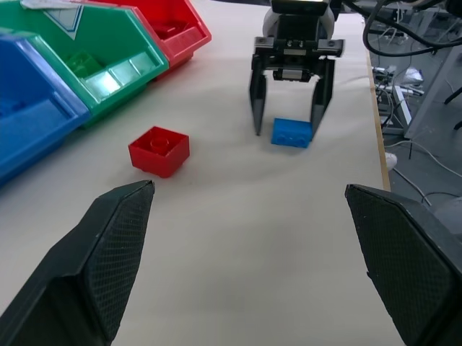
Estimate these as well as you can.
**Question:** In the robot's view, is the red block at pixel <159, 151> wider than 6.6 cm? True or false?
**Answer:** false

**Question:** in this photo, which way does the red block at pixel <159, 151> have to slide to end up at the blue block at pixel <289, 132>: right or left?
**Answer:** right

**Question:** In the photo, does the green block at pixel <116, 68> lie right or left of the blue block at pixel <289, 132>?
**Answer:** left

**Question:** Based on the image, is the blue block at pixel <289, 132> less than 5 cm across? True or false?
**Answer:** true

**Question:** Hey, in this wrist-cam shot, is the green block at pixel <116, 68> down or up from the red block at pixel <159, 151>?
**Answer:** up

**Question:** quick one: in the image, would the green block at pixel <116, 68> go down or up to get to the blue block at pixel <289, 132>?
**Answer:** down

